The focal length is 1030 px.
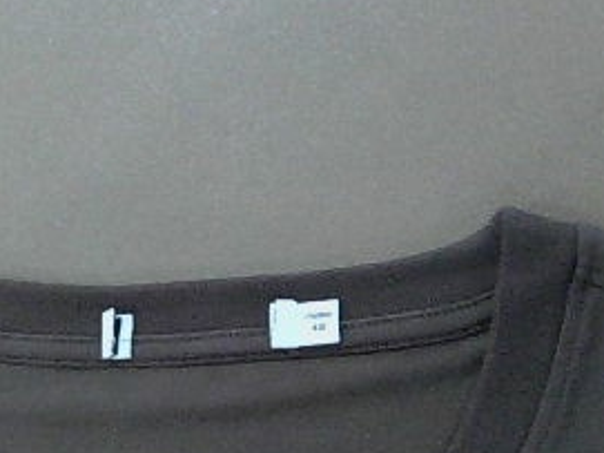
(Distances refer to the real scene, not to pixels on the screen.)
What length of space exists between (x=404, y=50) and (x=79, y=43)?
95 mm

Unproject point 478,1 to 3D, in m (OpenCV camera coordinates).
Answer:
(0.046, -0.059, 0.286)

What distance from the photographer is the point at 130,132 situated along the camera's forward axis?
0.299m

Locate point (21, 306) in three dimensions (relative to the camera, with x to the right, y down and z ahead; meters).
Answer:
(-0.083, 0.023, 0.299)

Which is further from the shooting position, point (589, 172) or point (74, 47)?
point (74, 47)

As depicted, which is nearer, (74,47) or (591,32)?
(591,32)

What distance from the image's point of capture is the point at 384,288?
0.920 ft

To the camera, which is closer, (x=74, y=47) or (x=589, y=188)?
(x=589, y=188)

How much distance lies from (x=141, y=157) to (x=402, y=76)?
3.01 inches

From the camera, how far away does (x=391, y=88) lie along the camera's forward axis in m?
0.287

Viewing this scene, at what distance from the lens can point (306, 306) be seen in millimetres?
282

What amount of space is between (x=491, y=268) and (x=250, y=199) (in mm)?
68

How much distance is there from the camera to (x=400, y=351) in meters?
0.278

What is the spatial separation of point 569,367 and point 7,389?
0.518 feet

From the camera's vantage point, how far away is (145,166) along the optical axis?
11.70 inches

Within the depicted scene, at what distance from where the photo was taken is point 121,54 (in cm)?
30.3

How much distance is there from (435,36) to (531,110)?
0.032 m

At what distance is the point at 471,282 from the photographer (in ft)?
0.907

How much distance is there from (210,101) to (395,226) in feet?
0.209

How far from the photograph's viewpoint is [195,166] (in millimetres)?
294

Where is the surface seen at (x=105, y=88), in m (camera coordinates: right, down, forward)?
(-0.057, -0.040, 0.302)
